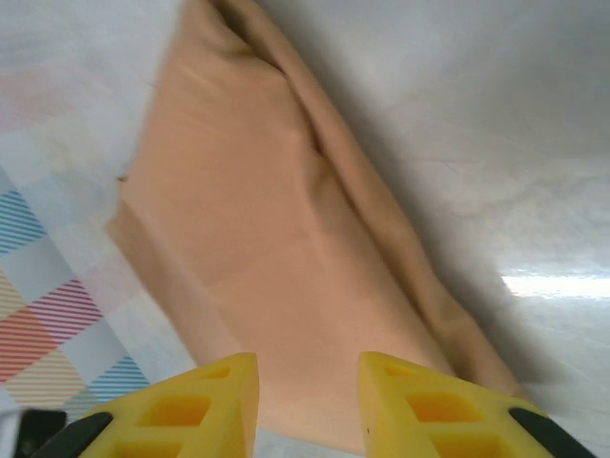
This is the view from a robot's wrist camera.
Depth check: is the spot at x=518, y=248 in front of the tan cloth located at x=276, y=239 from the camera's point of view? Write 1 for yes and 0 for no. 1
